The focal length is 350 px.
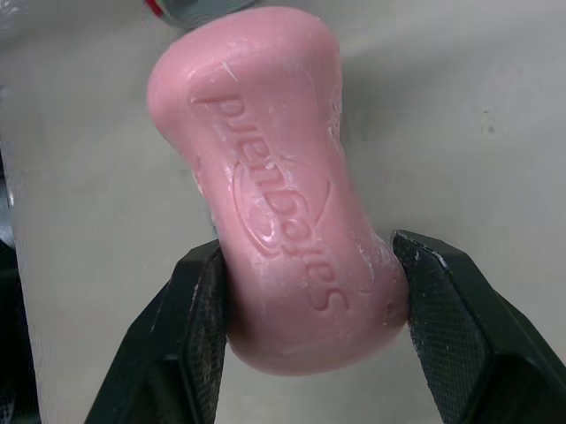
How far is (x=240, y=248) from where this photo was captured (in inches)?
3.13

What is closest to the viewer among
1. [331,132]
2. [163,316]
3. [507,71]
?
[163,316]

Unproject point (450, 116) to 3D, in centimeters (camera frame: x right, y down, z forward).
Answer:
(7.1, -4.2, 14.7)

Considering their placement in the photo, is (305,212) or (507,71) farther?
(507,71)

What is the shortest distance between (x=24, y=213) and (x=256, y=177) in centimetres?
17.0

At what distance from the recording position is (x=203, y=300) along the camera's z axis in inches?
2.69

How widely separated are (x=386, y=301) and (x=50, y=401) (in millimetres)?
173

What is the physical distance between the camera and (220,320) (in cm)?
8.0

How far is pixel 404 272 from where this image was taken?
3.44 inches

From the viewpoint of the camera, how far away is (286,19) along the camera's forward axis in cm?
7.7

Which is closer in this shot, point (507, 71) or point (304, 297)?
point (304, 297)

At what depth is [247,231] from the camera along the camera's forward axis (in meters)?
0.079

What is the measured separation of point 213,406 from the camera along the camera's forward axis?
0.231 ft

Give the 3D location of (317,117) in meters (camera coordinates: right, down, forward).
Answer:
(0.008, -0.022, 0.080)

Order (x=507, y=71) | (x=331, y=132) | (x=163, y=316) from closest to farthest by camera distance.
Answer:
(x=163, y=316)
(x=331, y=132)
(x=507, y=71)

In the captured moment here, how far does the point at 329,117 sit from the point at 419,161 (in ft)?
0.256

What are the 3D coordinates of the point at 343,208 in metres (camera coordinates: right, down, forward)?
(0.014, -0.001, 0.079)

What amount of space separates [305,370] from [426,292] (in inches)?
1.28

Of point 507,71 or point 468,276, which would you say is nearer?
point 468,276

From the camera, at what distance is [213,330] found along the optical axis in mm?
73

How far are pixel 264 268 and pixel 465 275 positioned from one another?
0.041 meters

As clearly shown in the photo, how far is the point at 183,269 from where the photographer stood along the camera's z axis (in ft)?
0.240
